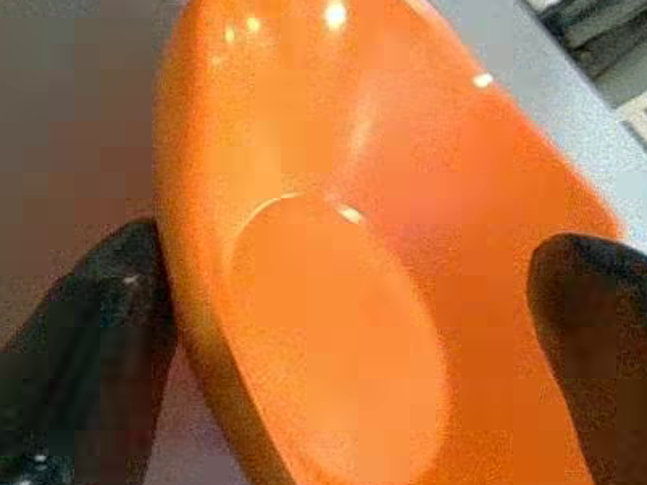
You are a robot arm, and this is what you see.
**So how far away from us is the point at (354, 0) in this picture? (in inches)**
7.0 in

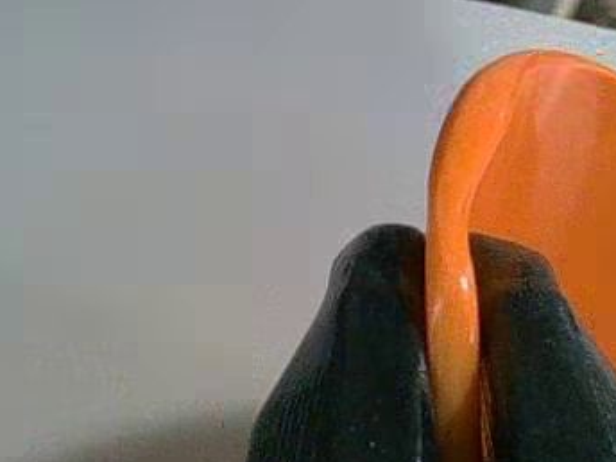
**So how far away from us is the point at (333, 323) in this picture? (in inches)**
2.8 in

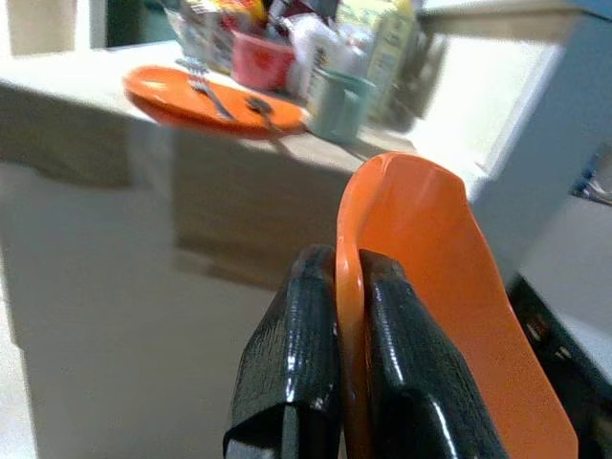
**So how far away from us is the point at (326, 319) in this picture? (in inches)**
2.6 in

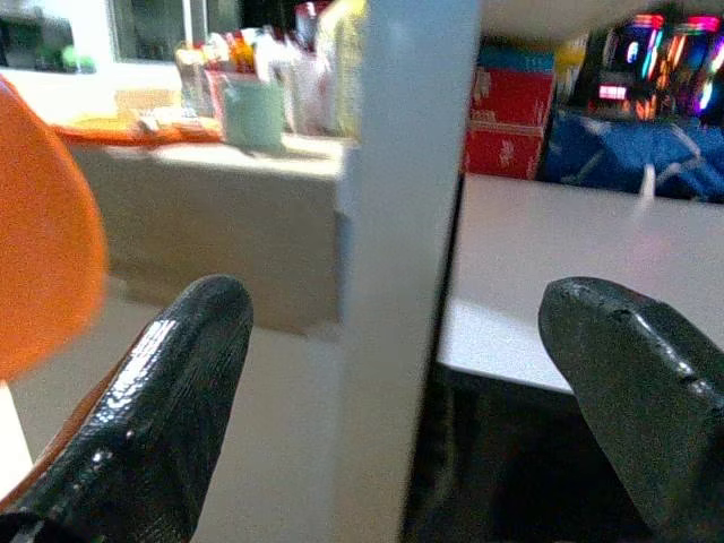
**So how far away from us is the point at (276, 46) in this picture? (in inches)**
29.3 in

